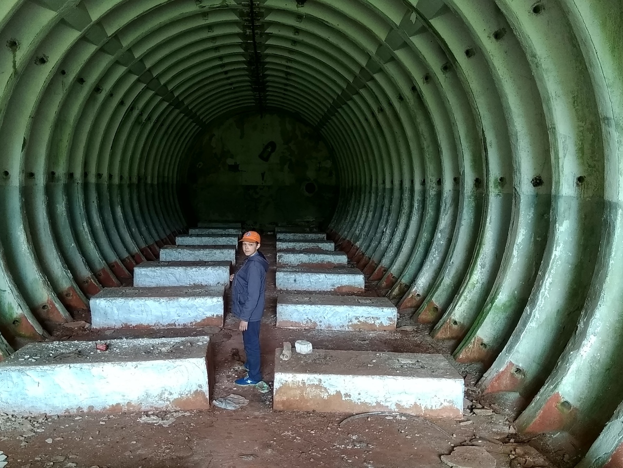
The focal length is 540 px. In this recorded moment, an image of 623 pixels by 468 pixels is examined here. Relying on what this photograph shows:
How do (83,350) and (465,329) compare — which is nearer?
(83,350)

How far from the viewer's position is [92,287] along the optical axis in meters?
8.29

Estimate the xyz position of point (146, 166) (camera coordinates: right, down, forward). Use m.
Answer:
(-4.20, -1.72, 13.65)

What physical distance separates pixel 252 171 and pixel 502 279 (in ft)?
47.5

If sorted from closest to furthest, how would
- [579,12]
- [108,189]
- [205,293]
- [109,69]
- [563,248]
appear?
[579,12], [563,248], [205,293], [109,69], [108,189]

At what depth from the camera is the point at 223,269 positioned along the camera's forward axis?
8.37 m

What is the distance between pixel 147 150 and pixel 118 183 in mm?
1819

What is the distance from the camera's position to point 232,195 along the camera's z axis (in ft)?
62.8

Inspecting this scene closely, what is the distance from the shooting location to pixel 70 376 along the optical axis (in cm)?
424

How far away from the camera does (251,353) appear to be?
5095mm

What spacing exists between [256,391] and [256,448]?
1.07 m

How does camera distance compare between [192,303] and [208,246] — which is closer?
[192,303]

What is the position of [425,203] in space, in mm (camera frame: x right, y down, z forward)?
(1864, -497, 9001)

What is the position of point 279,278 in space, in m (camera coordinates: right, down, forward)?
(-0.50, 0.69, 8.36)

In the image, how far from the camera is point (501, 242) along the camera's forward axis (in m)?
6.09

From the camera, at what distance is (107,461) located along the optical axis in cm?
361

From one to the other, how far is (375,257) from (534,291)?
6.08 meters

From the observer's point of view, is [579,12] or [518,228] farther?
[518,228]

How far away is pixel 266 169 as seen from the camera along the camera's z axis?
1912cm

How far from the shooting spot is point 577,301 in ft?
15.4

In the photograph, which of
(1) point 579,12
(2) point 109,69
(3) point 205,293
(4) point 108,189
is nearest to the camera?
(1) point 579,12

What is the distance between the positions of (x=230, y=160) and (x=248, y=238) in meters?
14.4

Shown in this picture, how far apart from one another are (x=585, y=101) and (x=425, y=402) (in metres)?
2.85
